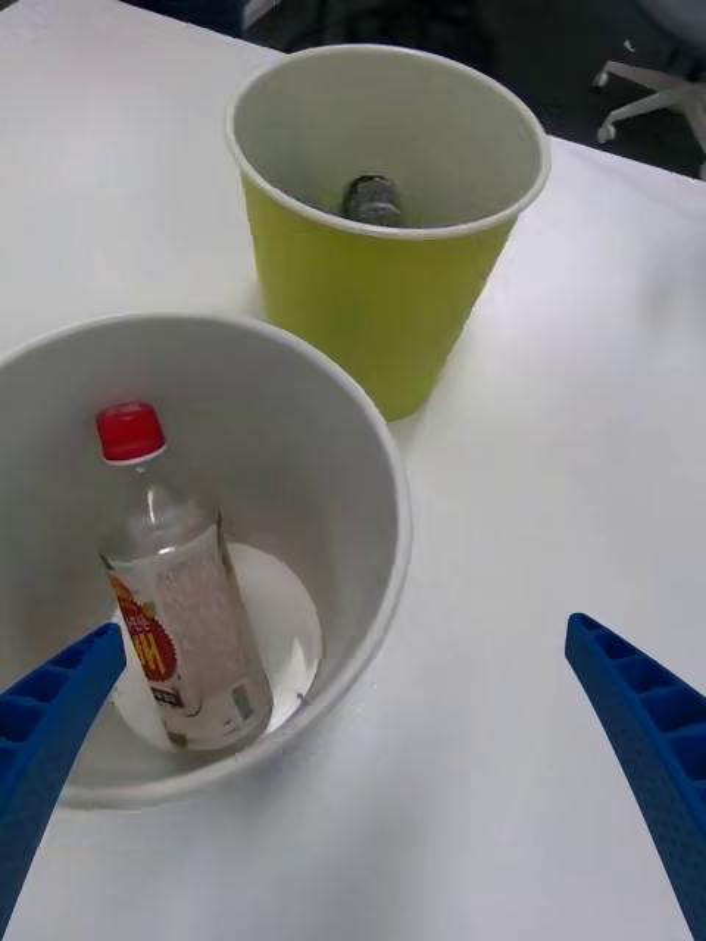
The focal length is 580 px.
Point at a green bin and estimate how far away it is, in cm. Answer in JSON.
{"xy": [374, 296], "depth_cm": 36.4}
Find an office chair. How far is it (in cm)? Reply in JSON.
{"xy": [649, 72], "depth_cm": 226.1}
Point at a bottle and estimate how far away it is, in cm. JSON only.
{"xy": [178, 602], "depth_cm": 28.0}
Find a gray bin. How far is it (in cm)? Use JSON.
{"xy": [334, 425], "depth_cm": 27.3}
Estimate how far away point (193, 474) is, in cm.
35.6
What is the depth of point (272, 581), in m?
0.415
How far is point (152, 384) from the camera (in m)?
0.288
